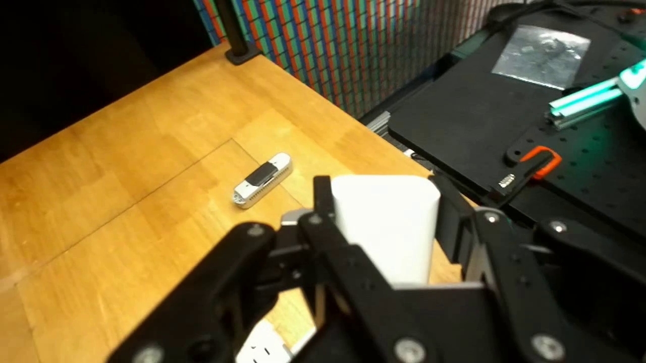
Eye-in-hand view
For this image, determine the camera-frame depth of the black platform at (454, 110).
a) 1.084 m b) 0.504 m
b
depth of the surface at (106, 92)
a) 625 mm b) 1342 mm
a
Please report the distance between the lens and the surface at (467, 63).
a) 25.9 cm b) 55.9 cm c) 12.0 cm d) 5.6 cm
b
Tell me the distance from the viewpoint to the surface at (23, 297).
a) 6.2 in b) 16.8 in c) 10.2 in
b
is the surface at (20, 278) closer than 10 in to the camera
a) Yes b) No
b
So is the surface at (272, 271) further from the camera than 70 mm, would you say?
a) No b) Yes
b
